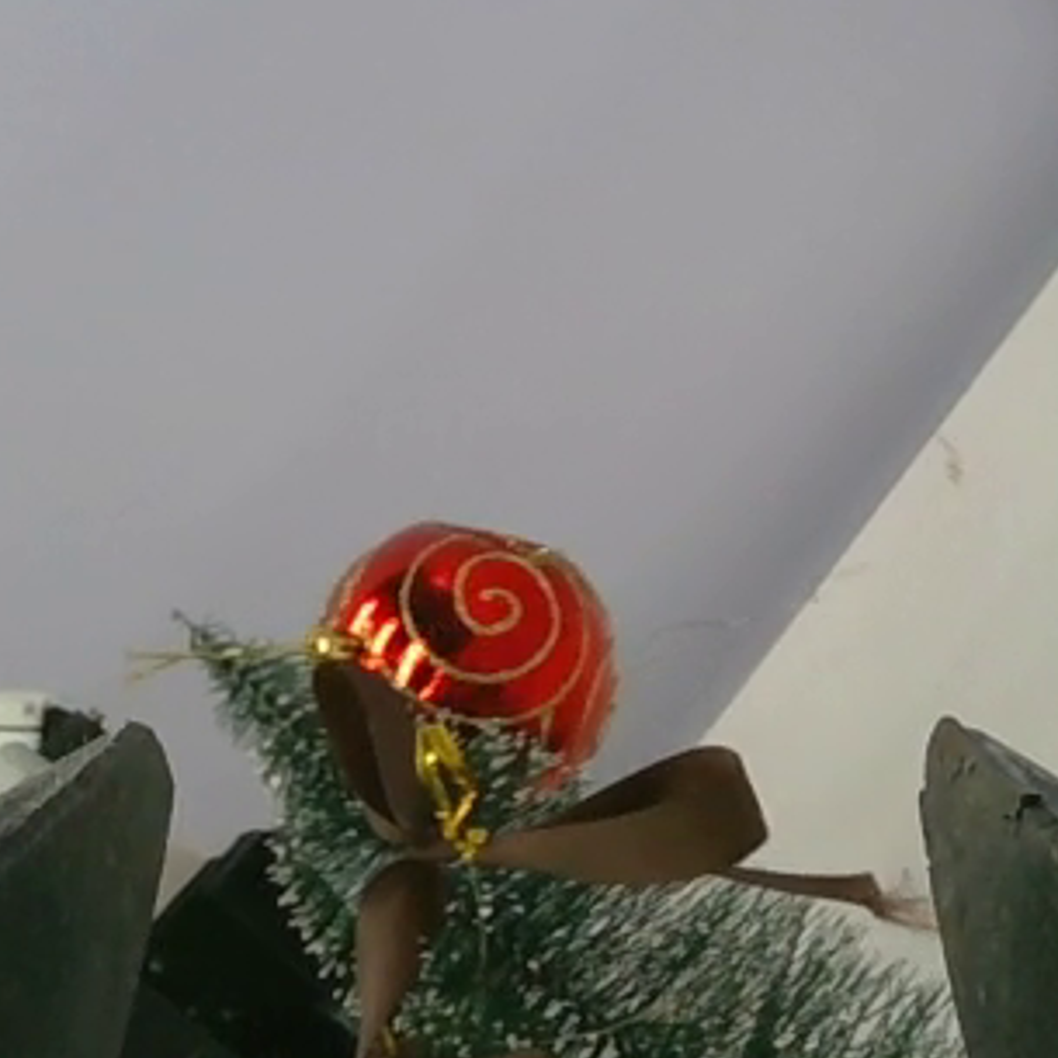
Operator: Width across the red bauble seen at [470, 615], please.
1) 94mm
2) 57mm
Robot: 2
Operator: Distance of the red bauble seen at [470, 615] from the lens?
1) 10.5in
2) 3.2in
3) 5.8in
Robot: 1
